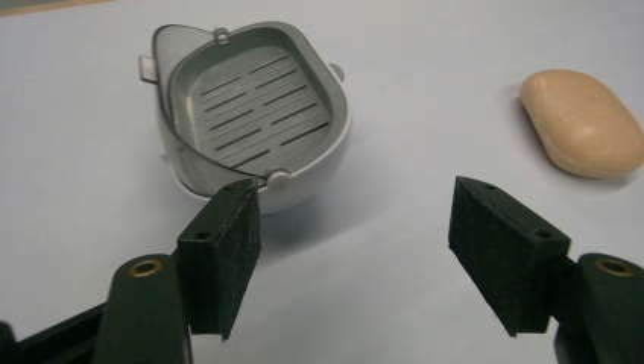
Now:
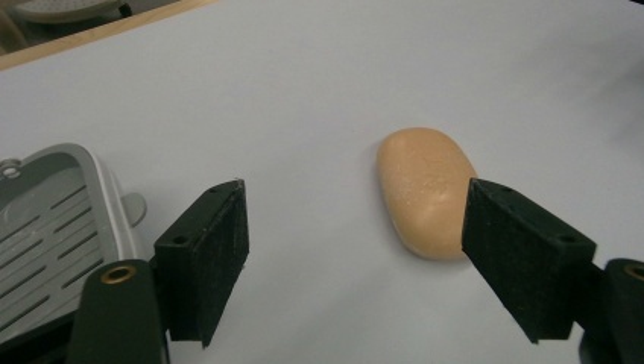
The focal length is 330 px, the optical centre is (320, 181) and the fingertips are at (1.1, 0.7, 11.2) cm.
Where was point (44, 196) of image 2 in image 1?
[243, 64]
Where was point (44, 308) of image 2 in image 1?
[258, 136]
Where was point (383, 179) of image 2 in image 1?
[534, 104]
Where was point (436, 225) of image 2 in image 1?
[595, 140]
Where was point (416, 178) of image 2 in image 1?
[572, 102]
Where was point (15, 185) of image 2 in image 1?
[219, 53]
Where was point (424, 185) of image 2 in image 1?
[581, 108]
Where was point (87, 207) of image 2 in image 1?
[286, 71]
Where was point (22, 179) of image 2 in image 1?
[226, 48]
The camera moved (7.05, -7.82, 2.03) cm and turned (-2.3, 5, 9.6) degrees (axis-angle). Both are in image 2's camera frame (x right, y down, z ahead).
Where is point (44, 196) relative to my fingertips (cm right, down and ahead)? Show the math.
In image 1: (243, 64)
Lens distortion: small
Without the rotation = (243, 64) rotated by (2.3, -5, -9.6) degrees = (190, 63)
Shift in x = 190 - 44 = 146 px
Pixels from centre = 190 - 320 = -130 px
Depth = (focal length * move right - pixels from centre * move ahead) / shift = (330 * 7.05 - (-130) * 2.03) / 146 = (2326.5 - (-263.9)) / 146 = 2590.4 / 146 = 17.7 cm
Right of the camera: about -15.0 cm
Down from the camera: about 0.8 cm
From the fingertips = (right, down, depth) - fingertips = (-15.0, 0.8, 17.7) - (1.1, 0.7, 11.2) = (-16.1, 0.1, 6.5) cm
Is that point where the fingertips would close? no
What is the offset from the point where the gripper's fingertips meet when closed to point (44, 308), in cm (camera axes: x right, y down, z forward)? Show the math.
In image 1: (258, 136)
Lens distortion: small
Without the rotation = (258, 136) rotated by (2.3, -5, -9.6) degrees = (219, 135)
Shift in x = 219 - 44 = 175 px
Pixels from centre = 219 - 320 = -101 px
Depth = (focal length * move right - pixels from centre * move ahead) / shift = (330 * 7.05 - (-101) * 2.03) / 175 = (2326.5 - (-205.03)) / 175 = 2531.53 / 175 = 14.5 cm
Right of the camera: about -12.3 cm
Down from the camera: about 5.7 cm
From the fingertips = (right, down, depth) - fingertips = (-12.3, 5.7, 14.5) - (1.1, 0.7, 11.2) = (-13.4, 5.0, 3.3) cm
Is that point where the fingertips would close? no
